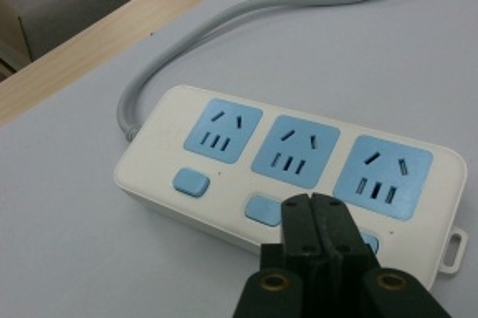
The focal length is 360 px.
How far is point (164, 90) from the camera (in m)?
0.253
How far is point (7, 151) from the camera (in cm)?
26.6
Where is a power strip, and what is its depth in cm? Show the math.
Location: (225, 153)
Opposite edges: (129, 147), (452, 222)
Apparent size = √((452 − 129)² + (222 − 147)²) = 332 px
Actual size ≈ 16.4 cm
Distance from the camera = focal length × actual size / apparent size = 360 × 16.4 / 332 = 17.8 cm
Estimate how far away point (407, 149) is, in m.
0.156
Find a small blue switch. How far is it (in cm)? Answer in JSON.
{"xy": [192, 183], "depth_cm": 17.4}
